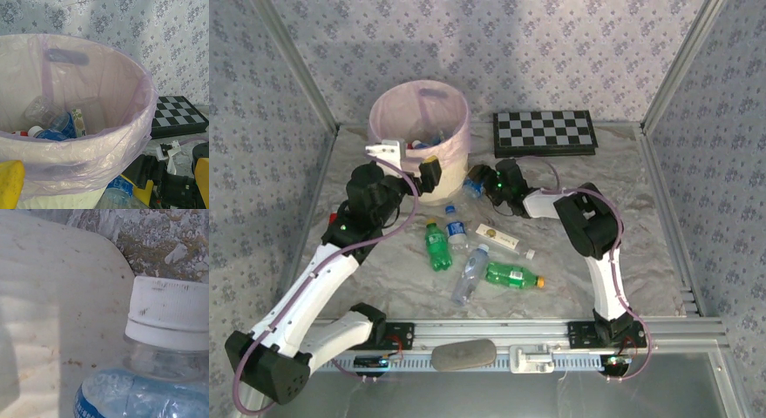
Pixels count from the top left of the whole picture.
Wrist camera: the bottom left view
the point at (x=153, y=262) depth (from camera) (centimeters) = 16
the point at (x=58, y=264) distance to camera (centimeters) = 14
camera-to-point at (x=66, y=400) distance (centimeters) = 12
deeper object, the point at (x=43, y=281) vs the point at (x=194, y=347) = point at (x=43, y=281)
